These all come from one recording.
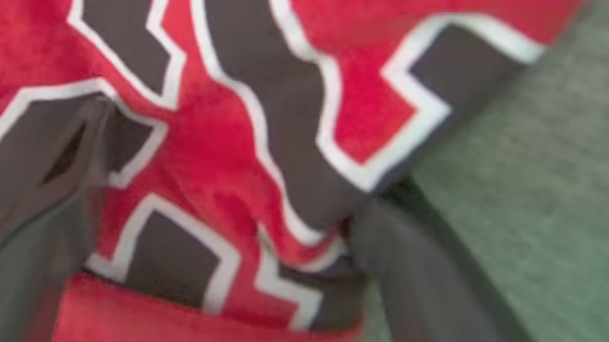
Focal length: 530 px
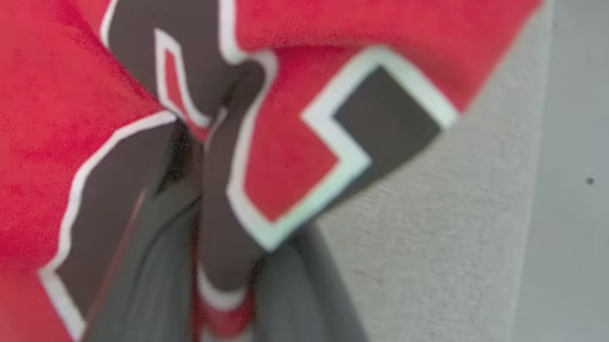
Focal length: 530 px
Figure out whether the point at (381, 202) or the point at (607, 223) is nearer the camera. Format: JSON {"value": "point at (381, 202)"}
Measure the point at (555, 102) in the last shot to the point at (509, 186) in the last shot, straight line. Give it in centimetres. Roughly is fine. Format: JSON {"value_cm": 59}
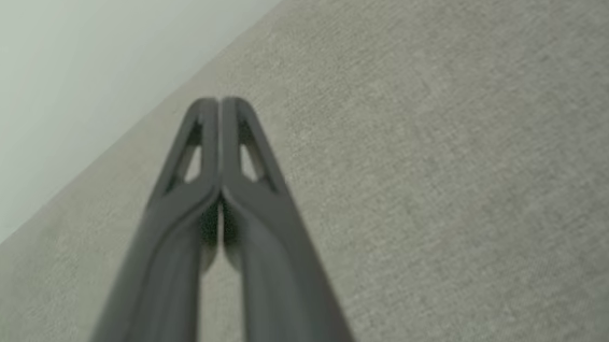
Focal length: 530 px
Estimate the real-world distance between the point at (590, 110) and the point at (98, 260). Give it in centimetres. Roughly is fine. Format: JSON {"value_cm": 33}
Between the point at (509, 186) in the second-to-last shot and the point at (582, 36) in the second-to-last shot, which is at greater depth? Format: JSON {"value": "point at (582, 36) in the second-to-last shot"}
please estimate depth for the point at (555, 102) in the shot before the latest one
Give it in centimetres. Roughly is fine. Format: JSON {"value_cm": 84}
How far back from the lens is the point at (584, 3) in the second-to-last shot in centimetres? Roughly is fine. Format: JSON {"value_cm": 86}
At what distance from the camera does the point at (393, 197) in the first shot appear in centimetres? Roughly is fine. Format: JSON {"value_cm": 9}
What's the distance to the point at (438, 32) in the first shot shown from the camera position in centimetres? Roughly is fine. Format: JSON {"value_cm": 7}
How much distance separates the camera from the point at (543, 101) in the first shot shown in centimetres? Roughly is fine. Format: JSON {"value_cm": 8}
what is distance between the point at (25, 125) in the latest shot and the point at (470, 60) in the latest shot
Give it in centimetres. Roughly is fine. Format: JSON {"value_cm": 72}
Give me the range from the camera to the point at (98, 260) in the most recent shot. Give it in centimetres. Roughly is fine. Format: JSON {"value_cm": 39}
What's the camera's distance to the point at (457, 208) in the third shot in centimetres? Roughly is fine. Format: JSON {"value_cm": 22}
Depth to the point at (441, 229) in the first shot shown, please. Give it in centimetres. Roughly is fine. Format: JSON {"value_cm": 8}
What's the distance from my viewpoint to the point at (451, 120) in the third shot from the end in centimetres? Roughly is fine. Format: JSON {"value_cm": 8}
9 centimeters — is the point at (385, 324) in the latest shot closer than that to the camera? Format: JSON {"value": false}
